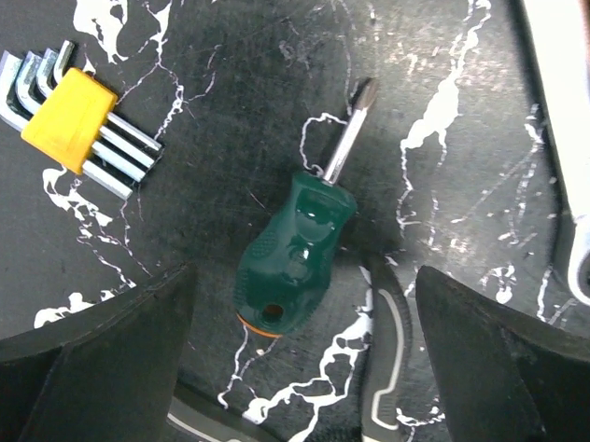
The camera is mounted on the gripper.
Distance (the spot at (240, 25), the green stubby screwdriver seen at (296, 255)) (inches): 3.2
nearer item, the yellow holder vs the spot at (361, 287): yellow holder
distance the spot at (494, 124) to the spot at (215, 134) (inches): 4.1
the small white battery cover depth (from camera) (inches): not in frame
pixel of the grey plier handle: (386, 352)
